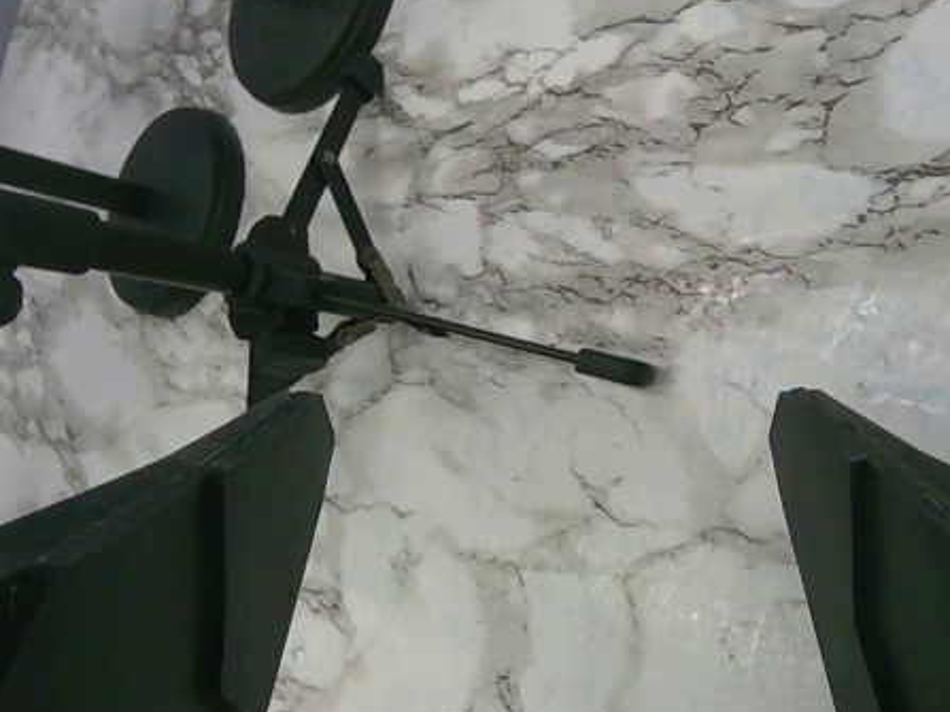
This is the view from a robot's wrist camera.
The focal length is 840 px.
Q1. How far ahead of the fingertips, in the direction they point, is the round-based stand seen at (292, 41)?
A1. 24.8 cm.

Q2. Compared with the jaws, is the round-based stand seen at (292, 41) on the left or the right?
A2. Left.

